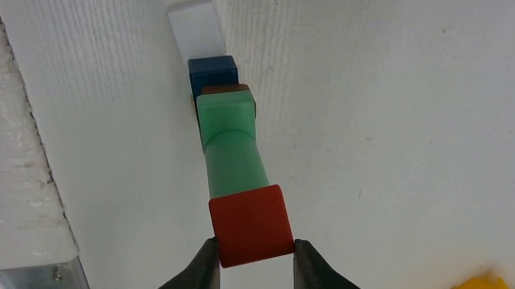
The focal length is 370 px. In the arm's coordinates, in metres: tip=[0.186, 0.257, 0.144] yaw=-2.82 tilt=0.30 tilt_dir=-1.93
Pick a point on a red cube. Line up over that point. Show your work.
Red cube: at (250, 225)
Spot straight below the gripper: (261, 237)
Offset right in the image ≈ -0.005 m
Offset up in the image ≈ 0.010 m
Image right, in the arm's axes = (cos(yaw), sin(yaw)) = (cos(-2.82), sin(-2.82)) = (-0.949, -0.316)
Image up, in the arm's axes = (-sin(yaw), cos(yaw)) = (0.316, -0.949)
Move = offset right × image right + offset up × image up = -0.005 × (-0.949, -0.316) + 0.010 × (0.316, -0.949) = (0.008, -0.008) m
Goal = tip + move = (0.186, 0.257) + (0.008, -0.008) = (0.194, 0.249) m
Length of the move = √(0.008² + (-0.008)²) = 0.011 m
Lined up to begin with (within 0.02 m)? 0.011 < 0.02, so yes
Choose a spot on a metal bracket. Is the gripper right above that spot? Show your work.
Metal bracket: at (31, 286)
Spot straight below the gripper: (261, 237)
Offset right in the image ≈ -0.189 m
Offset up in the image ≈ -0.167 m
Image right, in the arm's axes = (cos(yaw), sin(yaw)) = (cos(-2.82), sin(-2.82)) = (-0.949, -0.316)
Image up, in the arm's axes = (-sin(yaw), cos(yaw)) = (0.316, -0.949)
Move = offset right × image right + offset up × image up = -0.189 × (-0.949, -0.316) + (-0.167) × (0.316, -0.949) = (0.127, 0.218) m
Goal = tip + move = (0.186, 0.257) + (0.127, 0.218) = (0.313, 0.475) m
Length of the move = √(0.127² + 0.218²) = 0.252 m
Lined up (within 0.02 m)? 0.252 ≥ 0.02, so no
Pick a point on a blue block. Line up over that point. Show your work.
Blue block: at (212, 70)
Spot straight below the gripper: (261, 237)
Offset right in the image ≈ -0.008 m
Offset up in the image ≈ 0.029 m
Image right, in the arm's axes = (cos(yaw), sin(yaw)) = (cos(-2.82), sin(-2.82)) = (-0.949, -0.316)
Image up, in the arm's axes = (-sin(yaw), cos(yaw)) = (0.316, -0.949)
Move = offset right × image right + offset up × image up = -0.008 × (-0.949, -0.316) + 0.029 × (0.316, -0.949) = (0.017, -0.025) m
Goal = tip + move = (0.186, 0.257) + (0.017, -0.025) = (0.203, 0.232) m
Length of the move = √(0.017² + (-0.025)²) = 0.030 m
Lined up to begin with (within 0.02 m)? 0.030 ≥ 0.02, so no
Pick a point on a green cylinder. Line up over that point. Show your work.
Green cylinder: at (233, 160)
Spot straight below the gripper: (261, 237)
Offset right in the image ≈ -0.005 m
Offset up in the image ≈ 0.010 m
Image right, in the arm's axes = (cos(yaw), sin(yaw)) = (cos(-2.82), sin(-2.82)) = (-0.949, -0.316)
Image up, in the arm's axes = (-sin(yaw), cos(yaw)) = (0.316, -0.949)
Move = offset right × image right + offset up × image up = -0.005 × (-0.949, -0.316) + 0.010 × (0.316, -0.949) = (0.008, -0.008) m
Goal = tip + move = (0.186, 0.257) + (0.008, -0.008) = (0.194, 0.249) m
Length of the move = √(0.008² + (-0.008)²) = 0.011 m
Lined up to begin with (within 0.02 m)? 0.011 < 0.02, so yes
